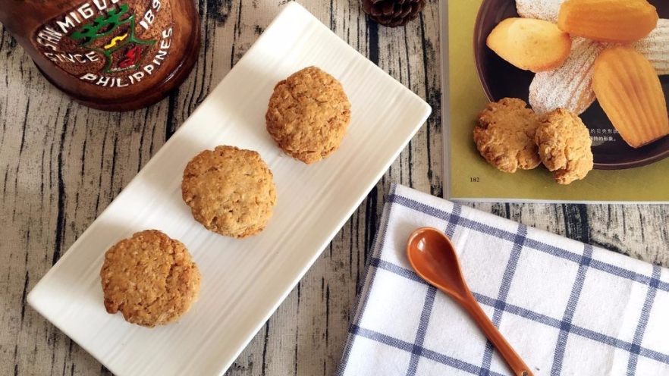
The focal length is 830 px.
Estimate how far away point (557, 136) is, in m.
0.444
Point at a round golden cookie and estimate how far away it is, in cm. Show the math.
Pixel: (149, 279)
Edge pixels: (100, 270), (199, 288)
Size in the image = sqrt((199 - 100)^2 + (288 - 270)^2) = 101 px
True size: about 5.0 cm
Distance from the camera = focal length * true size / size in the image = 830 * 5.0 / 101 = 41.1 cm
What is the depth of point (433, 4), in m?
0.485
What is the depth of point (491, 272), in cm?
45.5
